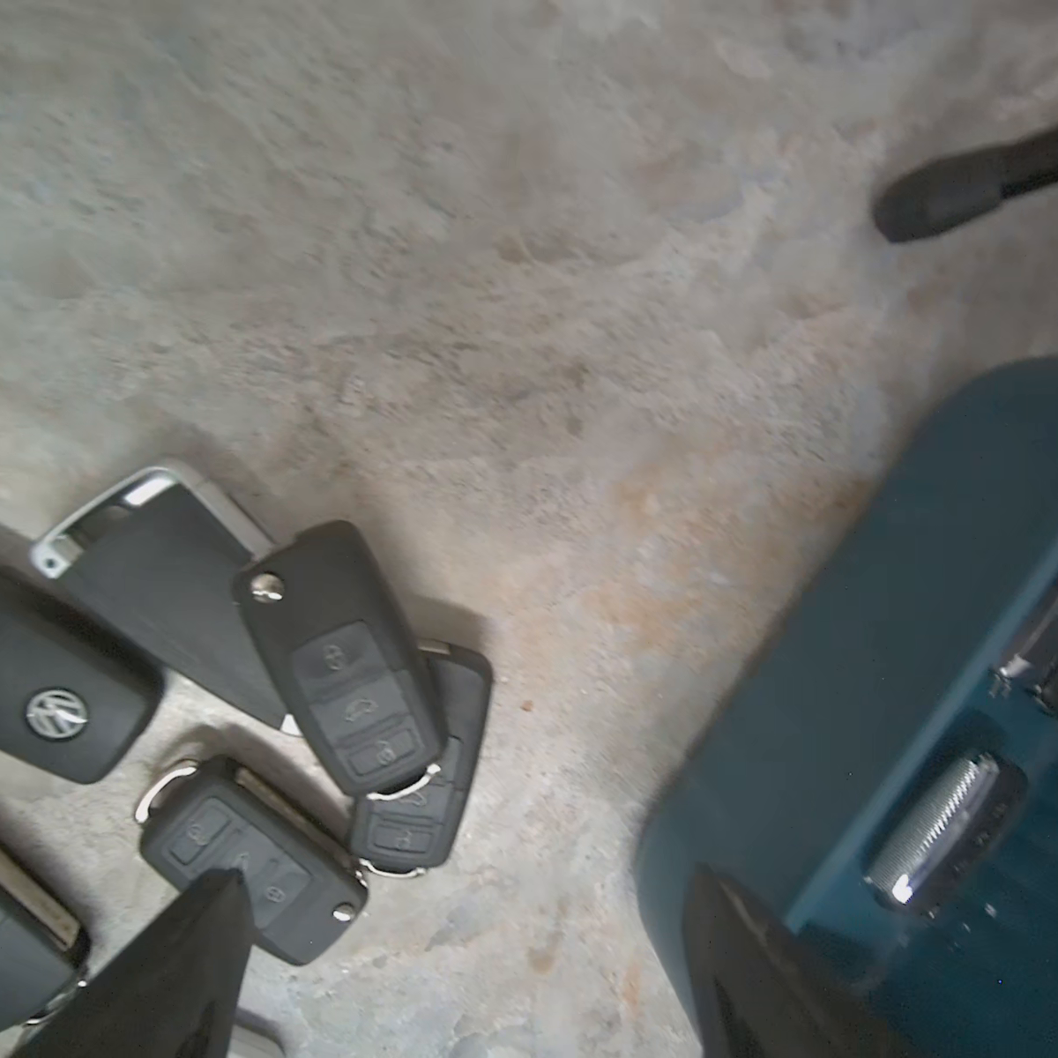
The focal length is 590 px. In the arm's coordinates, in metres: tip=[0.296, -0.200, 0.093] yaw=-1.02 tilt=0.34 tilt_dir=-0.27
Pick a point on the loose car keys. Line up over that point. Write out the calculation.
Loose car keys: pixel (335, 659)
Where the gripper would land: (417, 725)
Offset right in the image ≈ -0.019 m
Offset up in the image ≈ 0.017 m
Image right, in the arm's axes = (cos(yaw), sin(yaw)) = (cos(-1.02), sin(-1.02)) = (0.523, -0.852)
Image up, in the arm's axes = (-sin(yaw), cos(yaw)) = (0.852, 0.523)
Move = offset right × image right + offset up × image up = -0.019 × (0.523, -0.852) + 0.017 × (0.852, 0.523) = (0.005, 0.025) m
Goal = tip + move = (0.296, -0.200) + (0.005, 0.025) = (0.301, -0.175) m
Length of the move = √(0.005² + 0.025²) = 0.025 m
Lined up to begin with (within 0.02 m)? 0.025 ≥ 0.02, so no
